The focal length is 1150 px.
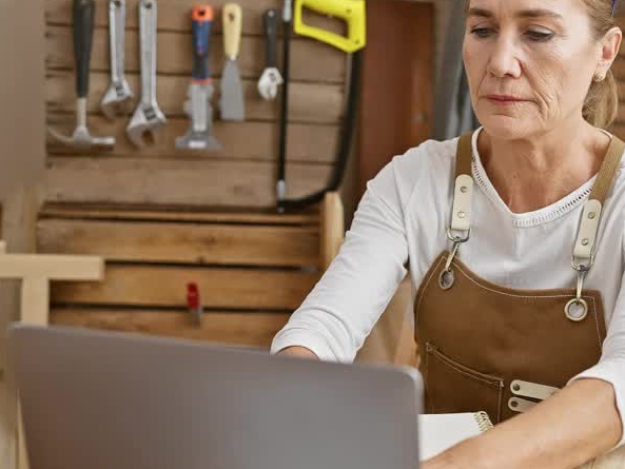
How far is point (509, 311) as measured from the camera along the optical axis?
166cm

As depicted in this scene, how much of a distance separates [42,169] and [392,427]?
2462mm

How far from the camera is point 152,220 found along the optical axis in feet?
8.75

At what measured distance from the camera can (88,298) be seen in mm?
2645

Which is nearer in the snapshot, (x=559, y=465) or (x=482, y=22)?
(x=559, y=465)

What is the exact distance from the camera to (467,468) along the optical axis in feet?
3.63

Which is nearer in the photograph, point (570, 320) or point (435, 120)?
point (570, 320)

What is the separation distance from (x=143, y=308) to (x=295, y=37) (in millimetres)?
703

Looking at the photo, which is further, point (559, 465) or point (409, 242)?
point (409, 242)

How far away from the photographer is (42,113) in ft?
10.2

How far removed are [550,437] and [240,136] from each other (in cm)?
163

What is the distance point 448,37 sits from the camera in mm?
2788

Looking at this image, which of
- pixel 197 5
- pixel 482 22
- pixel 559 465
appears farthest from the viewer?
pixel 197 5

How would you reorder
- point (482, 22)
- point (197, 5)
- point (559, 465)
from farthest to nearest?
point (197, 5)
point (482, 22)
point (559, 465)

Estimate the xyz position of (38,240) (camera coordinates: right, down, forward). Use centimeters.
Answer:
(-60, 1, 265)

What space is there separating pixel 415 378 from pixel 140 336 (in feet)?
0.68

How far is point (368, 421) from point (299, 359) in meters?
0.07

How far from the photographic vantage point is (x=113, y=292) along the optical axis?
265cm

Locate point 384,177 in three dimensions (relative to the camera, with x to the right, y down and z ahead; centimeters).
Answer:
(11, -9, 175)

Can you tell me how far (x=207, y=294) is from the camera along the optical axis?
8.68 ft

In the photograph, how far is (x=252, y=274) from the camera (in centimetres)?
264

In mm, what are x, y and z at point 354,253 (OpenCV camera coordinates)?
(61, 27, 1665)

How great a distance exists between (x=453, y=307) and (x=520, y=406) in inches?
6.9
